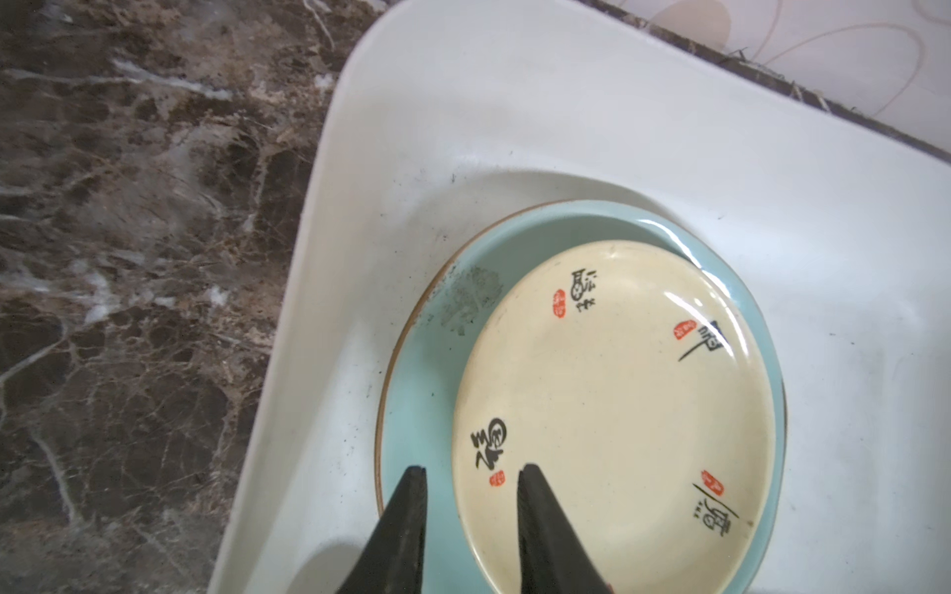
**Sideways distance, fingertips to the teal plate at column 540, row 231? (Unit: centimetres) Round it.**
3 centimetres to the right

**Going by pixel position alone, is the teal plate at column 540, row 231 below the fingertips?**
no

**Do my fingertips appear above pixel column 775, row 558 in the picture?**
yes

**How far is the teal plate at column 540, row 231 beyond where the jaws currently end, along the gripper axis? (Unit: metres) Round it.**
0.09 metres

